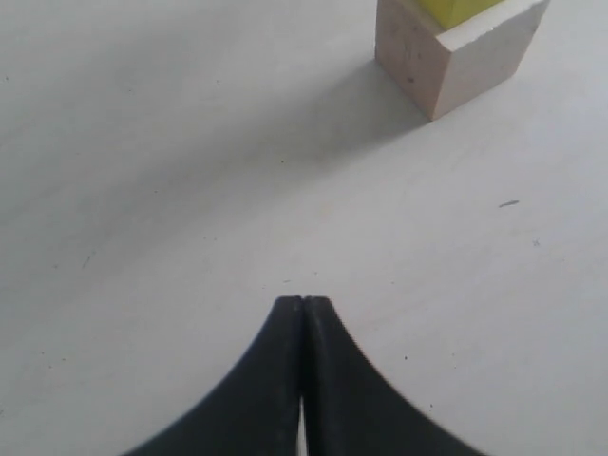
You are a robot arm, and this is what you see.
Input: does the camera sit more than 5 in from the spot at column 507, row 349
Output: Yes
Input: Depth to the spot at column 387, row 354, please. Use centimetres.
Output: 29.7 cm
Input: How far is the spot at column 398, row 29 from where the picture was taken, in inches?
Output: 13.0 in
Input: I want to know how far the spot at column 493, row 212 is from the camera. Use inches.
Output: 12.8 in
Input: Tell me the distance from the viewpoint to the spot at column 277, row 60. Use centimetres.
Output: 40.0 cm
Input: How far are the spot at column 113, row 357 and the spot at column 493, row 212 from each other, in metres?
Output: 0.277 m
